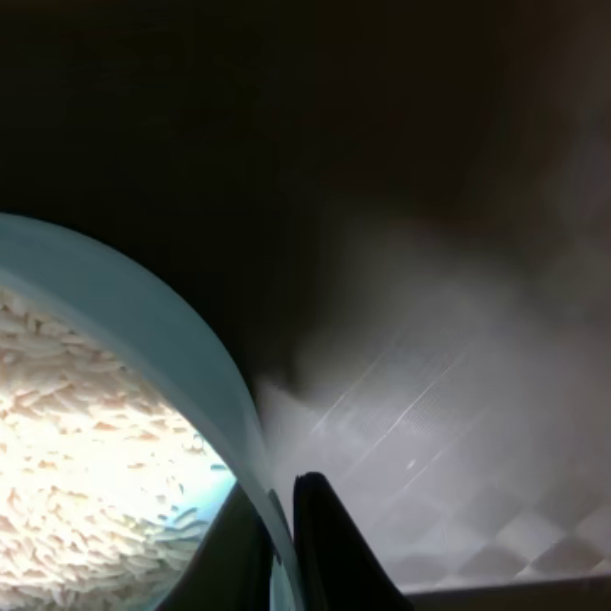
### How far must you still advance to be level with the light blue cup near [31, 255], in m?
~0.008m.

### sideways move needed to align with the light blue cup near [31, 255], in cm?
Left 3.7cm.

